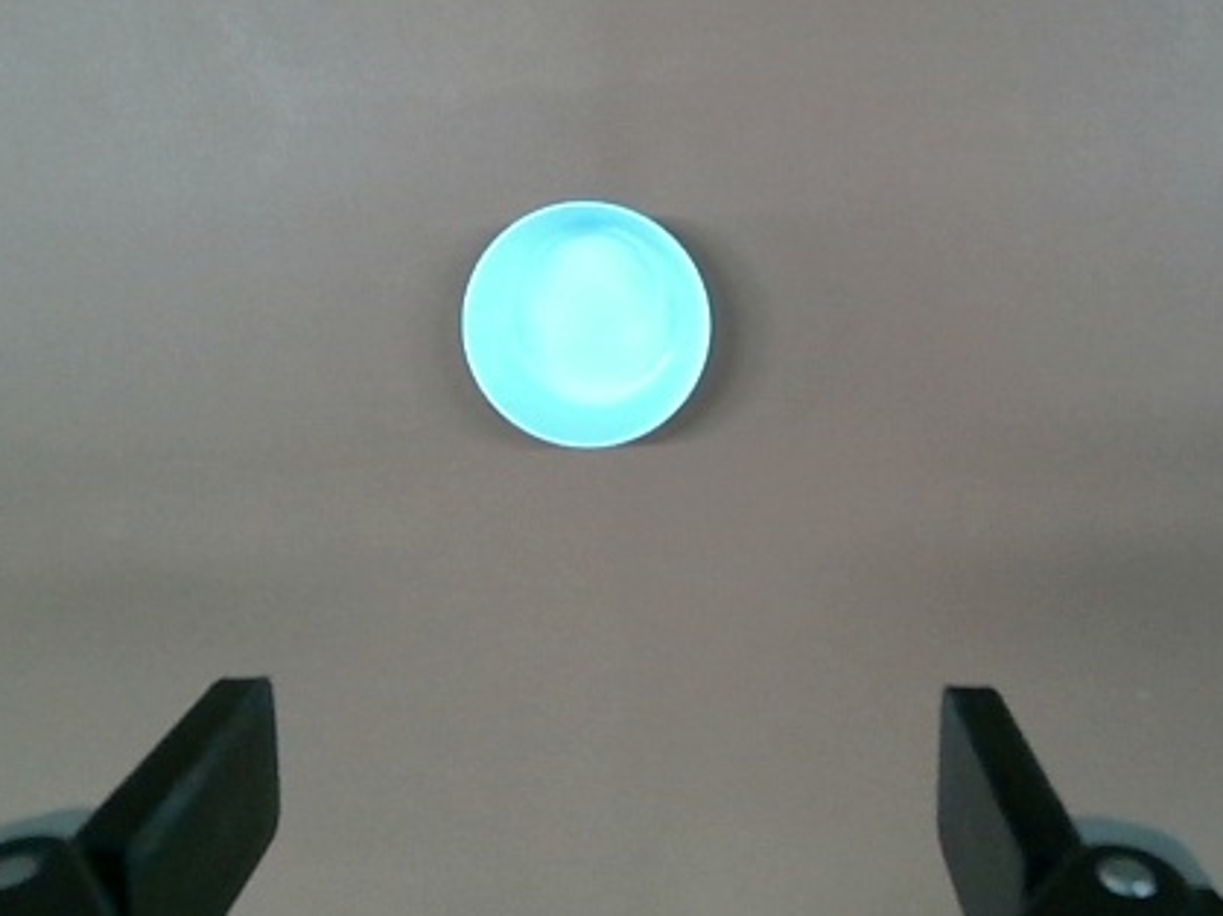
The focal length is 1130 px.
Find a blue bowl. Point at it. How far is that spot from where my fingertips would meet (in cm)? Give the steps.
Where the fingertips would meet: at (619, 713), depth ~ 16.4 cm
Blue bowl: at (591, 325), depth ~ 58.3 cm
Ahead = object depth - fingertip depth = 58.3 - 16.4 = 41.9 cm
Right of the fingertips ~ -4.2 cm
Down from the fingertips ~ -4.8 cm
Distance = sqrt(ahead**2 + right**2 + down**2) = sqrt(41.9**2 + (-4.2)**2 + (-4.8)**2) = 42.4 cm
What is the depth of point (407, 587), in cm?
60.7
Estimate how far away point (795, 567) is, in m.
0.596
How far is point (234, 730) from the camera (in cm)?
13.6
